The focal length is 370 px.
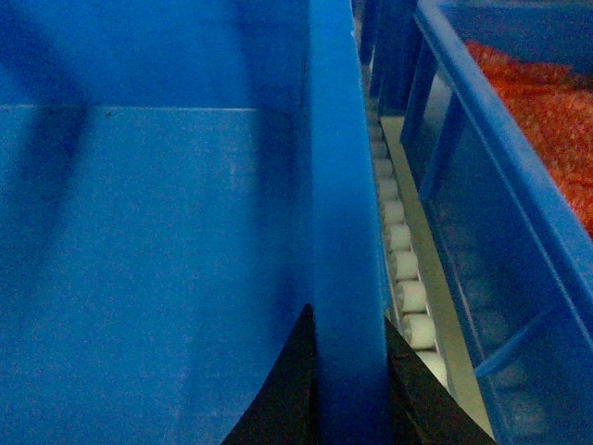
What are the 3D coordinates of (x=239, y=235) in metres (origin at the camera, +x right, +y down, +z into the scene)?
(-0.045, 0.004, 0.264)

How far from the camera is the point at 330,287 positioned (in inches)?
3.19

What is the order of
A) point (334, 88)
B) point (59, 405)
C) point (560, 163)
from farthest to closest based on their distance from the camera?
point (560, 163) → point (59, 405) → point (334, 88)

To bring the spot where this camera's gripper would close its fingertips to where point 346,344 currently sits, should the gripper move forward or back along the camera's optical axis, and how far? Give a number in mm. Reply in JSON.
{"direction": "back", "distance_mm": 26}

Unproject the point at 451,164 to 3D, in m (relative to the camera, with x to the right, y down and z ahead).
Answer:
(0.130, -0.058, 0.328)

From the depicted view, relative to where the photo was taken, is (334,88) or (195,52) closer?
(334,88)

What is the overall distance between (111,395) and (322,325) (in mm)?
198

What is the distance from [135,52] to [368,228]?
25.9cm

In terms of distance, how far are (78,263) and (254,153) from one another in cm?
14.8

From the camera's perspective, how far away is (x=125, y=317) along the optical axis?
0.787 feet

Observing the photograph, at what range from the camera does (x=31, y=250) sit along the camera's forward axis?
0.259 metres

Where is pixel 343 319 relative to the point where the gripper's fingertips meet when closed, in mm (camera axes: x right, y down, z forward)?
(-1, -4, -24)

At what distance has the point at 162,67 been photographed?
0.279m

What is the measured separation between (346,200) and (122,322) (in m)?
0.204

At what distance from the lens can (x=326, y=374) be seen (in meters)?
0.073

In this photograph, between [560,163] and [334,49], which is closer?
[334,49]

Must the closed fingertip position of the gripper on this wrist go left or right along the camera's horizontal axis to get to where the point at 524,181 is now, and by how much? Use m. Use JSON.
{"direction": "right", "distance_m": 0.108}

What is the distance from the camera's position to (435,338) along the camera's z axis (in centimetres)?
32.6

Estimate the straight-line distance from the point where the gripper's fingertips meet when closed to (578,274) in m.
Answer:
0.125

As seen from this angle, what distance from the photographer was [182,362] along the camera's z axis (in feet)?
0.748

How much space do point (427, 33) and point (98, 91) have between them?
276mm

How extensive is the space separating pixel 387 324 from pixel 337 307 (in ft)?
0.075

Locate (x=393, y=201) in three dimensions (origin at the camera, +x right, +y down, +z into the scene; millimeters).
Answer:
(93, -30, 387)

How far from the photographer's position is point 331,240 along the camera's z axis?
0.087 meters

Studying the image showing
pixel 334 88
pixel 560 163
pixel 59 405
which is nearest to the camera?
pixel 334 88

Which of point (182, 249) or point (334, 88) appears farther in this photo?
point (182, 249)

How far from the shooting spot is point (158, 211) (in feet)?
0.887
